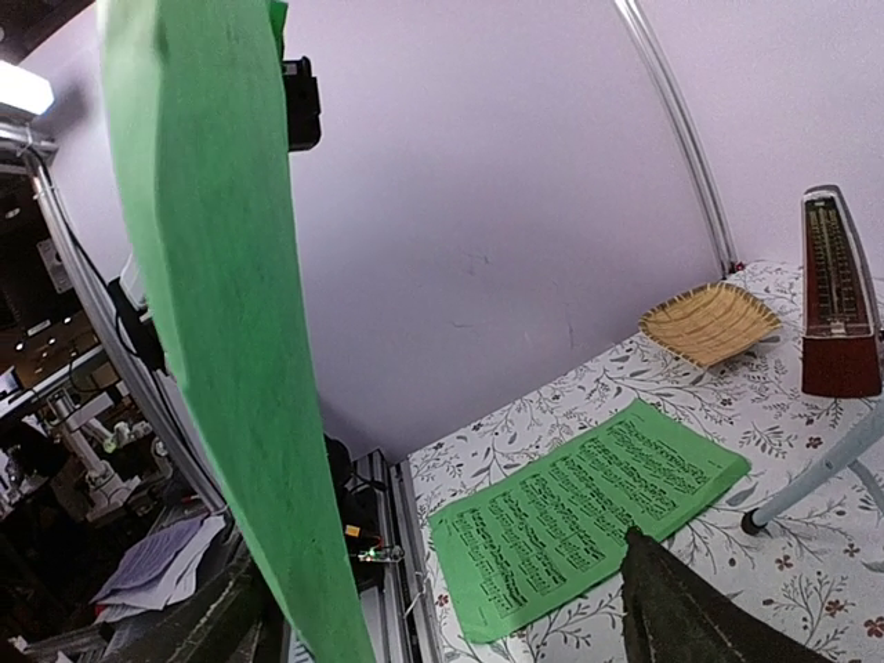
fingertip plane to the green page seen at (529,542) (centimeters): 22.9
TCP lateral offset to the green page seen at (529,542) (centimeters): right by 8.2
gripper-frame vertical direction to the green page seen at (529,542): down
